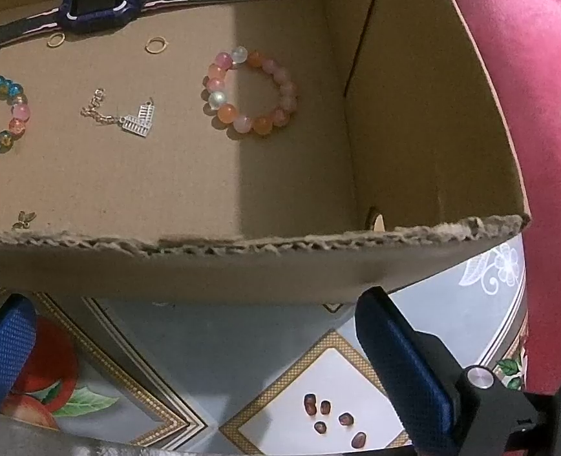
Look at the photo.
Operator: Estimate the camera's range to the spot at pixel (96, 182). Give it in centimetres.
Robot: Somewhere near 18.3 cm.
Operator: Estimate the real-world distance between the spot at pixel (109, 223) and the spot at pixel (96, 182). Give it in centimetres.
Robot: ~2.3 cm
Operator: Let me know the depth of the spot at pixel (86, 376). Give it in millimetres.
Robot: About 157 mm from the camera.
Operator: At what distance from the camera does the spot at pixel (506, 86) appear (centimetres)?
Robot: About 23.0 cm.
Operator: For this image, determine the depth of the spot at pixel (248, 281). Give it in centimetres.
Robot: Approximately 10.3 cm.
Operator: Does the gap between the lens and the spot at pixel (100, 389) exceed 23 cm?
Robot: No.
